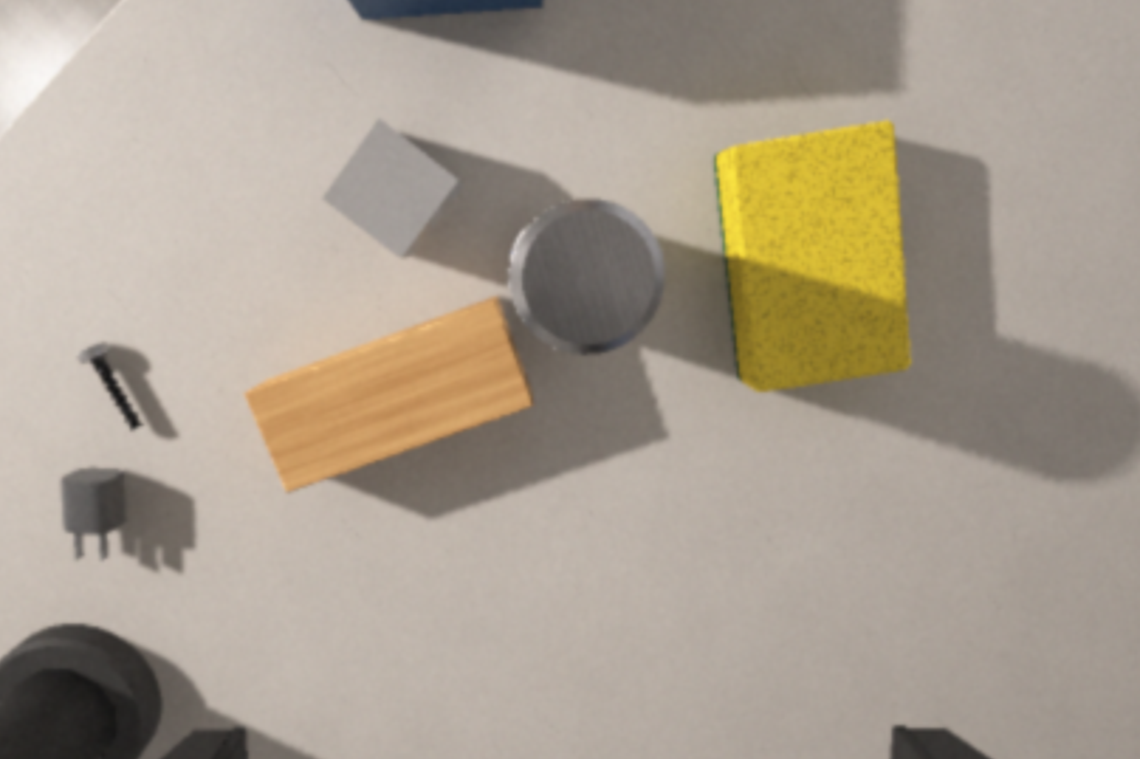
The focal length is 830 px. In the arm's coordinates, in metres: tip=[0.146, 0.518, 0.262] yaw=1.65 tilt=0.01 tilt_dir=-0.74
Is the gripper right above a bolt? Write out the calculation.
Bolt: at (108, 379)
Spot straight below the gripper: (530, 405)
Gap right in the picture ≈ -0.211 m
Gap up in the picture ≈ 0.017 m
Picture right, in the arm's axes = (cos(yaw), sin(yaw)) = (cos(1.65), sin(1.65)) = (-0.079, 0.997)
Picture up, in the arm's axes = (-sin(yaw), cos(yaw)) = (-0.997, -0.079)
Move = gap right × picture right + gap up × picture up = -0.211 × (-0.079, 0.997) + 0.017 × (-0.997, -0.079) = (0.000, -0.212) m
New position = tip + move = (0.146, 0.518) + (0.000, -0.212) = (0.146, 0.306) m
Length of the move = √(0.000² + (-0.212)²) = 0.212 m
Lined up (within 0.02 m)? 0.212 ≥ 0.02, so no
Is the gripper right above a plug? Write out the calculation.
Plug: at (91, 506)
Spot straight below the gripper: (530, 405)
Gap right in the picture ≈ -0.218 m
Gap up in the picture ≈ -0.045 m
Picture right, in the arm's axes = (cos(yaw), sin(yaw)) = (cos(1.65), sin(1.65)) = (-0.079, 0.997)
Picture up, in the arm's axes = (-sin(yaw), cos(yaw)) = (-0.997, -0.079)
Move = gap right × picture right + gap up × picture up = -0.218 × (-0.079, 0.997) + (-0.045) × (-0.997, -0.079) = (0.062, -0.214) m
New position = tip + move = (0.146, 0.518) + (0.062, -0.214) = (0.208, 0.304) m
Length of the move = √(0.062² + (-0.214)²) = 0.223 m
Lined up (within 0.02 m)? 0.223 ≥ 0.02, so no
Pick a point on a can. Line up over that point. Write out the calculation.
Can: at (588, 275)
Spot straight below the gripper: (530, 405)
Gap right in the picture ≈ 0.017 m
Gap up in the picture ≈ 0.072 m
Picture right, in the arm's axes = (cos(yaw), sin(yaw)) = (cos(1.65), sin(1.65)) = (-0.079, 0.997)
Picture up, in the arm's axes = (-sin(yaw), cos(yaw)) = (-0.997, -0.079)
Move = gap right × picture right + gap up × picture up = 0.017 × (-0.079, 0.997) + 0.072 × (-0.997, -0.079) = (-0.073, 0.011) m
New position = tip + move = (0.146, 0.518) + (-0.073, 0.011) = (0.073, 0.529) m
Length of the move = √((-0.073)² + 0.011²) = 0.074 m
Lined up to begin with (within 0.02 m)? 0.074 ≥ 0.02, so no
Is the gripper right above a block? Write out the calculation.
Block: at (390, 396)
Spot straight below the gripper: (530, 405)
Gap right in the picture ≈ -0.065 m
Gap up in the picture ≈ 0.012 m
Picture right, in the arm's axes = (cos(yaw), sin(yaw)) = (cos(1.65), sin(1.65)) = (-0.079, 0.997)
Picture up, in the arm's axes = (-sin(yaw), cos(yaw)) = (-0.997, -0.079)
Move = gap right × picture right + gap up × picture up = -0.065 × (-0.079, 0.997) + 0.012 × (-0.997, -0.079) = (-0.007, -0.066) m
New position = tip + move = (0.146, 0.518) + (-0.007, -0.066) = (0.139, 0.452) m
Length of the move = √((-0.007)² + (-0.066)²) = 0.066 m
Lined up (within 0.02 m)? 0.066 ≥ 0.02, so no
